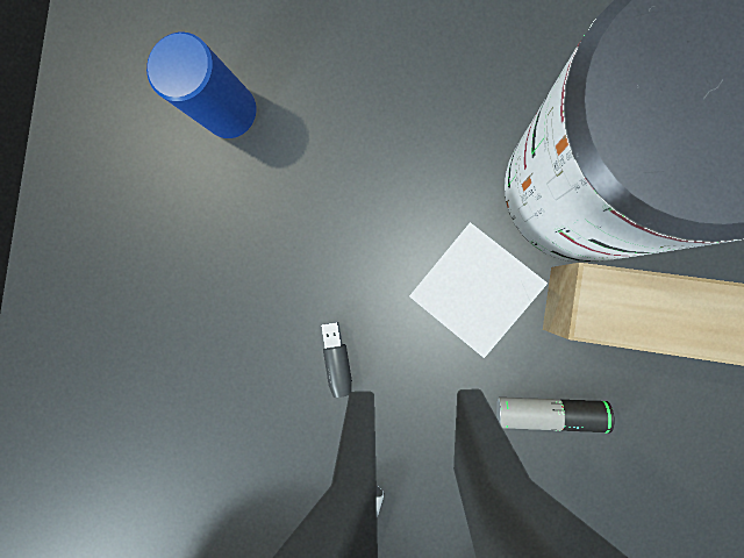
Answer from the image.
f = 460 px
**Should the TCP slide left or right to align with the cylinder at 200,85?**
Left.

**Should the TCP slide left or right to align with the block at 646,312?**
Right.

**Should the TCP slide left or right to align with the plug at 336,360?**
Left.

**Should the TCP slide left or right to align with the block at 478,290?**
Right.

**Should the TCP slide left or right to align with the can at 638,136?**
Right.

